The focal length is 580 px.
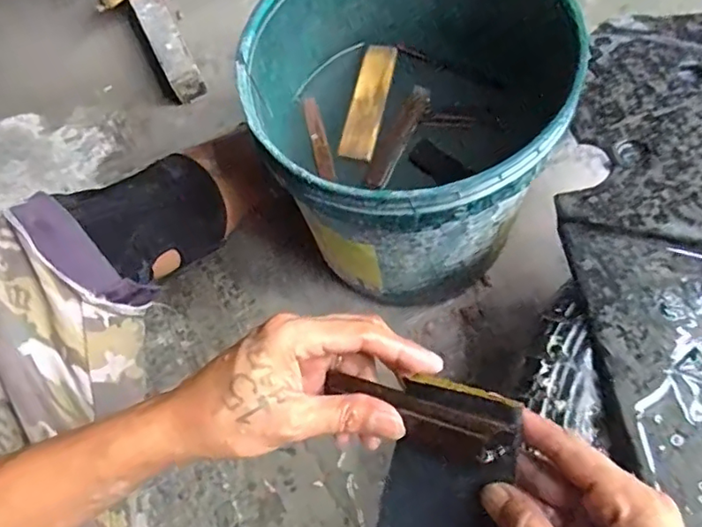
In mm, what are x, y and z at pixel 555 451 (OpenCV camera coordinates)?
(100, 92, 283)

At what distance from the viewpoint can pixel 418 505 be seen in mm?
318

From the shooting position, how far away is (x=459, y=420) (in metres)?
0.309

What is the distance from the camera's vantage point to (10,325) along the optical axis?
450 millimetres

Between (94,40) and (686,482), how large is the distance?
1.132 meters

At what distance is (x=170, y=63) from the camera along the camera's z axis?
91.7 centimetres

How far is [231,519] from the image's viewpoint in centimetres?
67.7

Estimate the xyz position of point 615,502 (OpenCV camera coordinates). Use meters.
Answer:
(0.118, 0.107, 0.258)

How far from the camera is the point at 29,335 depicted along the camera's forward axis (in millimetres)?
456

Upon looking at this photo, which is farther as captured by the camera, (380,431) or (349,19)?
(349,19)

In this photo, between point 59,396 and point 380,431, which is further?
point 59,396

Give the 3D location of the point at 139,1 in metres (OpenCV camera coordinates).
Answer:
(-0.355, -0.440, 0.980)

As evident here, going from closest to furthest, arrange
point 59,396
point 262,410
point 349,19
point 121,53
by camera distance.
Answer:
point 262,410, point 59,396, point 349,19, point 121,53

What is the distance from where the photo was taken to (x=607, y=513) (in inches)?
10.19

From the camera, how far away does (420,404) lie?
0.320 meters

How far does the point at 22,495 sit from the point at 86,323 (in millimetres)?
186

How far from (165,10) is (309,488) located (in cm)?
76.9

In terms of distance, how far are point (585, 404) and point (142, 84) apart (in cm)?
86.1

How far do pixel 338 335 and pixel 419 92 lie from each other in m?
0.413

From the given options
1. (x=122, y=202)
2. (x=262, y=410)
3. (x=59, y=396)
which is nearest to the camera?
(x=262, y=410)

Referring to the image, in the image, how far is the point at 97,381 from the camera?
0.466 metres

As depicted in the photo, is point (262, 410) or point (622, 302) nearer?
point (262, 410)

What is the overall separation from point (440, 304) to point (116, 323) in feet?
1.324
